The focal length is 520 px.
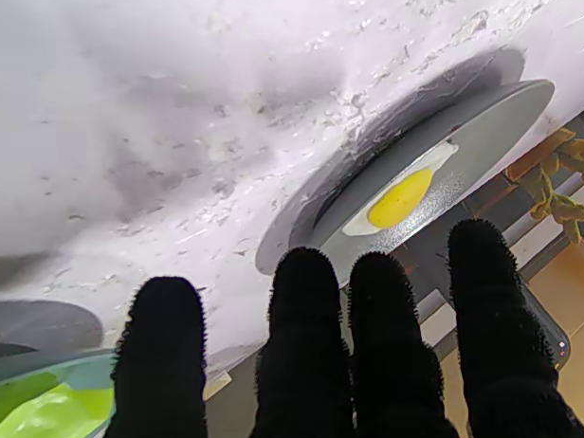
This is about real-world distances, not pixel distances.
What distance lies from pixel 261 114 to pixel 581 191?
59.3 cm

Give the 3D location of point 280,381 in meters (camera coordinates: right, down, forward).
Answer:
(-0.002, 0.033, 0.108)

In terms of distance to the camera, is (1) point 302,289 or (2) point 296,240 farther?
(2) point 296,240

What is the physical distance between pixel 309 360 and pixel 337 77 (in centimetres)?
8.4

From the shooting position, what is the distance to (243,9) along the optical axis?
107mm

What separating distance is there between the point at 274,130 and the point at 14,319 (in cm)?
9.0

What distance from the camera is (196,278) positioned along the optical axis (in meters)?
0.223

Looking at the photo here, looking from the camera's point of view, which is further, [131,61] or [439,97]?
[439,97]

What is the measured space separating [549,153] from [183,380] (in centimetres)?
61.9

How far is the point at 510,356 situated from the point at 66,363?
0.116m

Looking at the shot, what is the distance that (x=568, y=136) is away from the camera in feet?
2.010

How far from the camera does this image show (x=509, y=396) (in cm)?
10.0

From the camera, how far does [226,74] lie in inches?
4.82

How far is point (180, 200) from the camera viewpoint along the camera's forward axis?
0.525 ft

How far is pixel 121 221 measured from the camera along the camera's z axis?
0.150m

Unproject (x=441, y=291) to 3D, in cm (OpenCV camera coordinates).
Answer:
(16.8, 8.2, 56.1)

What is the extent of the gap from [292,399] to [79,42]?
2.89 inches

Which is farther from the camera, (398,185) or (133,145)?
(398,185)

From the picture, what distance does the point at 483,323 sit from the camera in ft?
0.372

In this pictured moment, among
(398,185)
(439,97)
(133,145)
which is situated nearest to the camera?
(133,145)

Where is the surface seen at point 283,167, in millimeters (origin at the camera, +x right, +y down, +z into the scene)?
(-2, -18, 184)

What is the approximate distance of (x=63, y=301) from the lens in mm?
169

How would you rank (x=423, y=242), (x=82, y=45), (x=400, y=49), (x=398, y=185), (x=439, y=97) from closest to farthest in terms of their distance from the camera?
1. (x=82, y=45)
2. (x=400, y=49)
3. (x=439, y=97)
4. (x=398, y=185)
5. (x=423, y=242)
